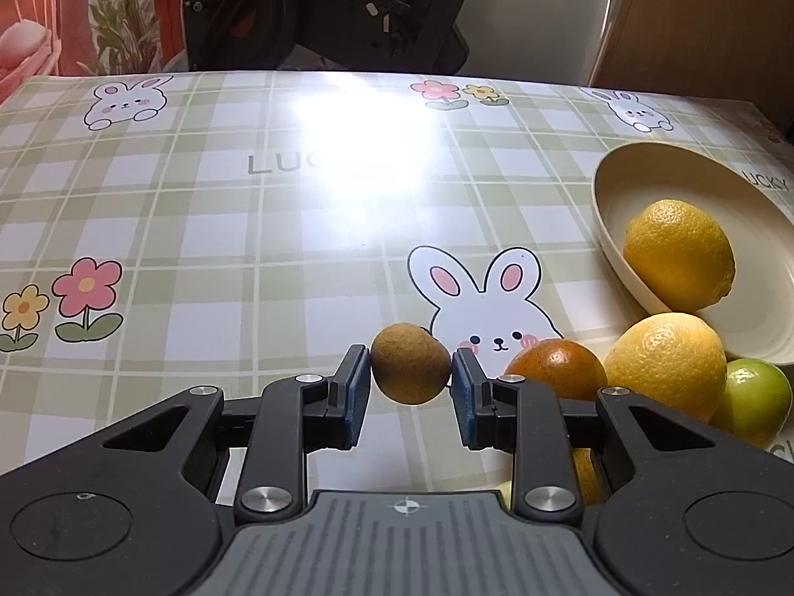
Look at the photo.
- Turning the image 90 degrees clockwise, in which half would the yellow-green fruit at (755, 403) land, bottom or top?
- bottom
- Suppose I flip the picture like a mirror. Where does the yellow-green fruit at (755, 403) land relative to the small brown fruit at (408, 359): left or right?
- left
